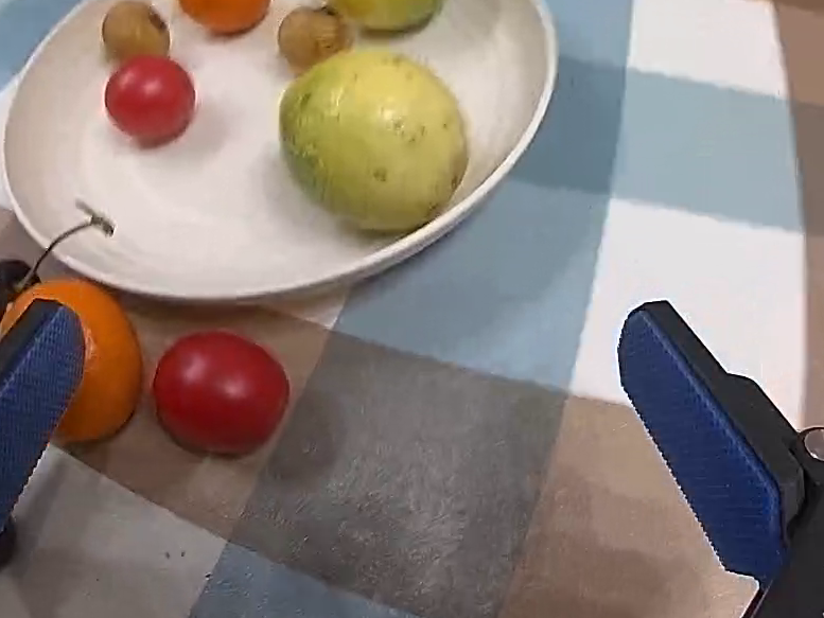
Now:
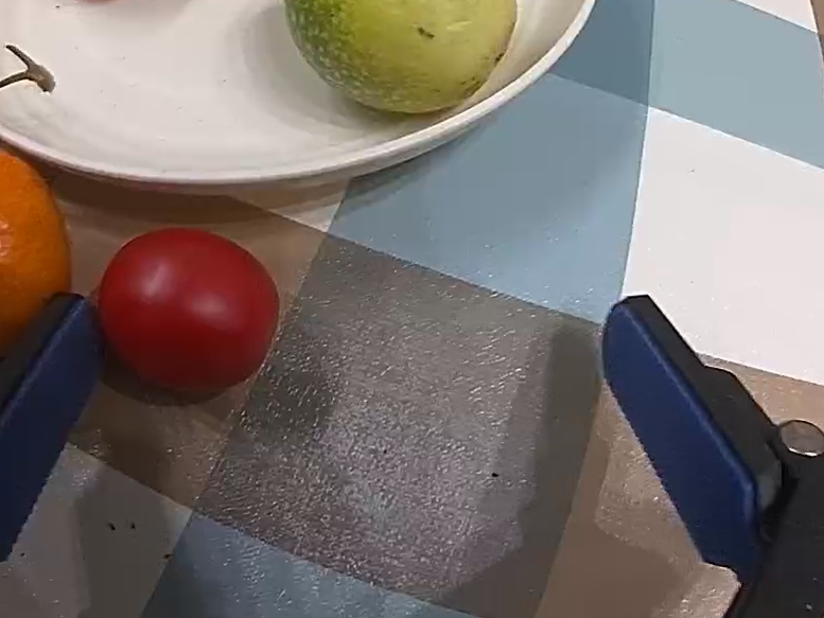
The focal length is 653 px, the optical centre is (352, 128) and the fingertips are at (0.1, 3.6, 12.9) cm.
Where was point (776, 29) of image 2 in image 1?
[744, 102]
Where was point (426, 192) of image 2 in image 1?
[410, 290]
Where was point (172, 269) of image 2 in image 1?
[205, 361]
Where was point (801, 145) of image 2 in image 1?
[761, 211]
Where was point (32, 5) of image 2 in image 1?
[95, 156]
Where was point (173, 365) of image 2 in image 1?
[208, 433]
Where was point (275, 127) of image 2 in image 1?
[287, 248]
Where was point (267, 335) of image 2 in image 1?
[281, 408]
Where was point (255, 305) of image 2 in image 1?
[269, 385]
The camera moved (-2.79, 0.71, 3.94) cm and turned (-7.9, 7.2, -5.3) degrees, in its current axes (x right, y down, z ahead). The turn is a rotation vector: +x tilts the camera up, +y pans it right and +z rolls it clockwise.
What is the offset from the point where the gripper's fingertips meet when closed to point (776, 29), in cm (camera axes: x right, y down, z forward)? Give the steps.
Match in image 1: (744, 102)
Lens distortion: too large to triangulate
Depth ≈ 20.2 cm
Right of the camera ≈ 15.6 cm
Down from the camera ≈ -3.7 cm
Offset = (right, down, depth) - fingertips = (15.6, -3.7, 20.2) - (0.1, 3.6, 12.9) = (15.5, -7.3, 7.3) cm
Would closing now pinch that exact spot? no
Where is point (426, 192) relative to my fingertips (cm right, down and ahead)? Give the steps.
Match in image 1: (410, 290)
Lens distortion: small
Corrected for the turn = (410, 290) rotated by (7.9, -7.2, 5.3) degrees = (317, 198)
Parallax in x = 317 - 426 = -109 px
Pixels from centre = 317 - 352 = -35 px
Depth = (focal length * move right - pixels from centre * move ahead) / parallax = (653 * (-2.79) - (-35) * 3.94) / (-109) = (-1821.87 - (-137.9)) / (-109) = -1683.97 / (-109) = 15.4 cm
Right of the camera = (x - centre x) * depth / focal length = (426 - 352) * 15.4 / 653 = 1.7 cm
Down from the camera = (y - centre y) * depth / focal length = (192 - 128) * 15.4 / 653 = 1.5 cm
Offset = (right, down, depth) - fingertips = (1.7, 1.5, 15.4) - (0.1, 3.6, 12.9) = (1.6, -2.1, 2.5) cm
Would closing now pinch that exact spot? no
